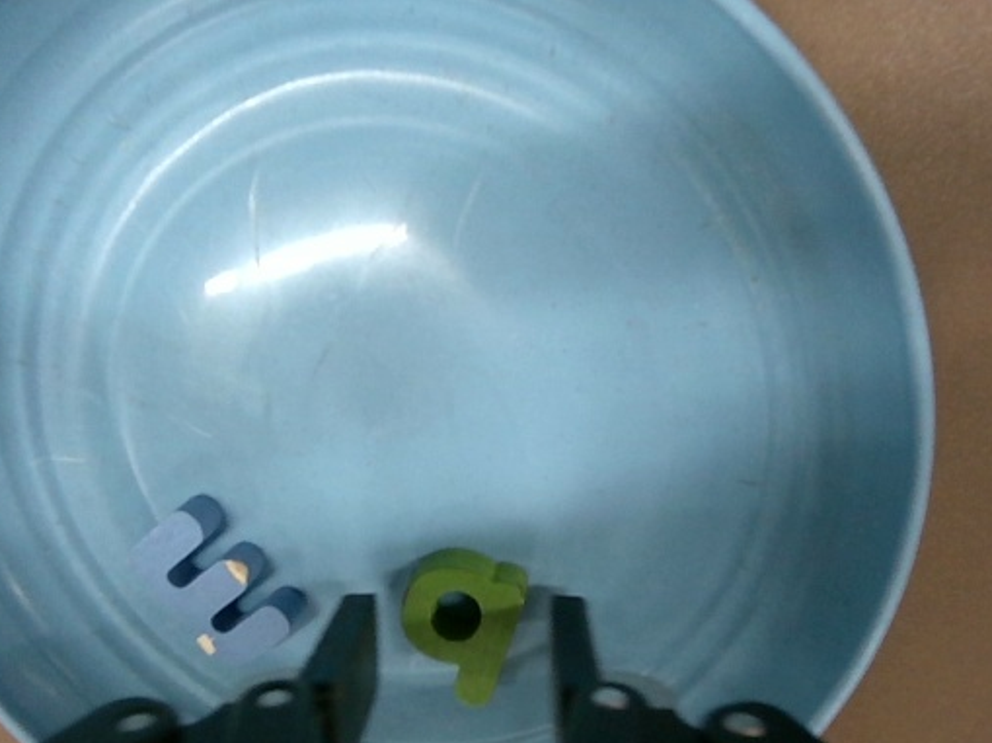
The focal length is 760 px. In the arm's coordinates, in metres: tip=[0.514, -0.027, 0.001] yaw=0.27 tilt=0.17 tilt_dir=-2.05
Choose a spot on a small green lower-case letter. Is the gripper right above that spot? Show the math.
Small green lower-case letter: pixel (464, 595)
Going straight down, the gripper lands at: (459, 666)
Gap right in the picture ≈ 0.002 m
Gap up in the picture ≈ 0.017 m
Picture right, in the arm's axes = (cos(yaw), sin(yaw)) = (cos(0.27), sin(0.27)) = (0.964, 0.267)
Picture up, in the arm's axes = (-sin(yaw), cos(yaw)) = (-0.267, 0.964)
Move = gap right × picture right + gap up × picture up = 0.002 × (0.964, 0.267) + 0.017 × (-0.267, 0.964) = (-0.003, 0.017) m
Goal = tip + move = (0.514, -0.027) + (-0.003, 0.017) = (0.511, -0.010) m
Length of the move = √((-0.003)² + 0.017²) = 0.017 m
Lined up (within 0.02 m)? 0.017 < 0.02, so yes
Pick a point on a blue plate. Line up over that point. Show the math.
Blue plate: pixel (412, 231)
Going straight down, the gripper lands at: (459, 666)
Gap right in the picture ≈ -0.008 m
Gap up in the picture ≈ 0.092 m
Picture right, in the arm's axes = (cos(yaw), sin(yaw)) = (cos(0.27), sin(0.27)) = (0.964, 0.267)
Picture up, in the arm's axes = (-sin(yaw), cos(yaw)) = (-0.267, 0.964)
Move = gap right × picture right + gap up × picture up = -0.008 × (0.964, 0.267) + 0.092 × (-0.267, 0.964) = (-0.032, 0.087) m
Goal = tip + move = (0.514, -0.027) + (-0.032, 0.087) = (0.482, 0.060) m
Length of the move = √((-0.032)² + 0.087²) = 0.093 m
Lined up to begin with (within 0.02 m)? 0.093 ≥ 0.02, so no
